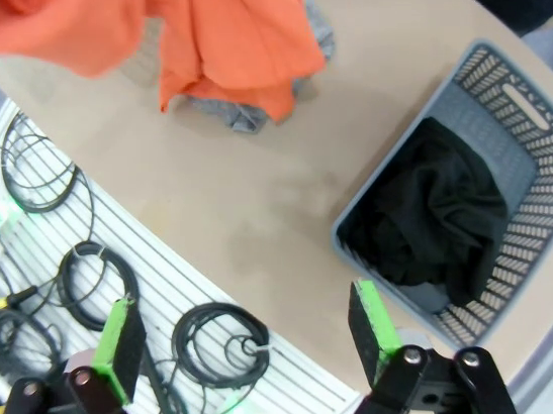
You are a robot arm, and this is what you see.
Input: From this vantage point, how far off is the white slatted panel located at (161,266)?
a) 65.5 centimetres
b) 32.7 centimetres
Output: a) 65.5 centimetres
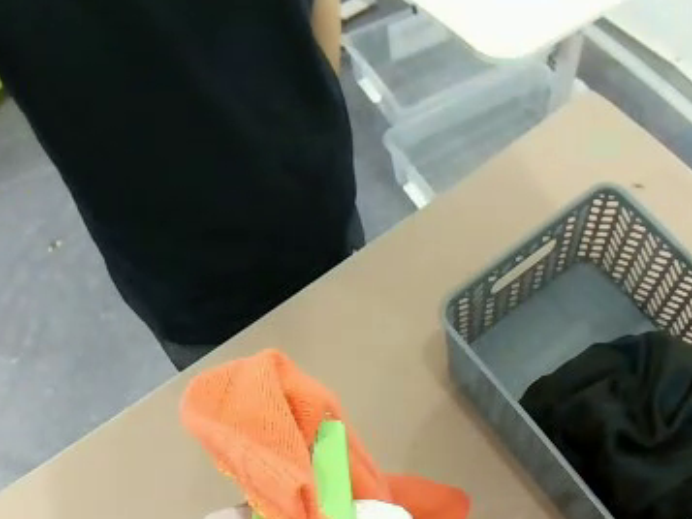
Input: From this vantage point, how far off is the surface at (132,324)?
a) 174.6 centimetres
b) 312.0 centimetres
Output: a) 174.6 centimetres
